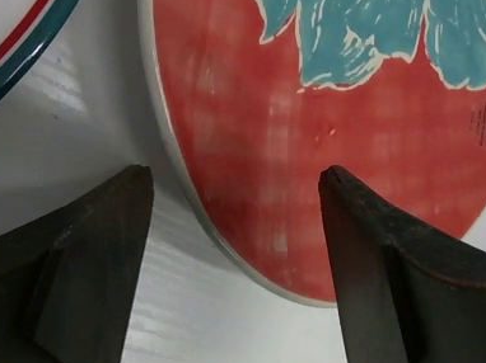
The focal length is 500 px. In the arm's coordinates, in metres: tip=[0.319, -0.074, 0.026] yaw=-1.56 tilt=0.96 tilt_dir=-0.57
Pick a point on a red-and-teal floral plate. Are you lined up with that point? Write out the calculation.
Red-and-teal floral plate: at (374, 39)
Spot straight below the gripper: (230, 176)
Offset right in the image ≈ 0.072 m
Offset up in the image ≈ 0.041 m
Image right, in the arm's axes = (cos(yaw), sin(yaw)) = (cos(-1.56), sin(-1.56)) = (0.011, -1.000)
Image up, in the arm's axes = (-sin(yaw), cos(yaw)) = (1.000, 0.011)
Move = offset right · image right + offset up · image up = 0.072 · (0.011, -1.000) + 0.041 · (1.000, 0.011) = (0.042, -0.072) m
Goal = tip + move = (0.319, -0.074) + (0.042, -0.072) = (0.361, -0.146) m
Distance to move = √(0.042² + (-0.072)²) = 0.083 m
Lined up (within 0.02 m)? 0.083 ≥ 0.02, so no
